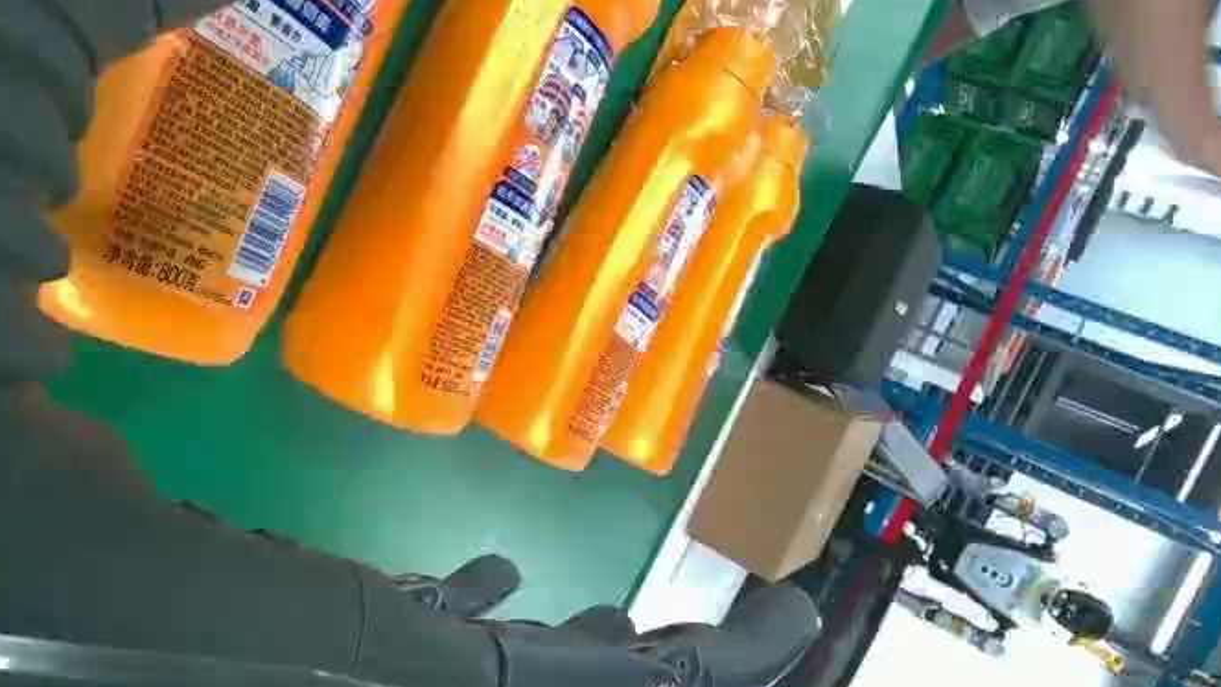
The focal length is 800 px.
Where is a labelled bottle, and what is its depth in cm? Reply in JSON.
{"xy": [643, 212], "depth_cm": 42.9}
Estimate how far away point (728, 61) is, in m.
0.45
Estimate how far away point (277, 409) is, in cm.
35.9
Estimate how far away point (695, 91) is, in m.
0.44
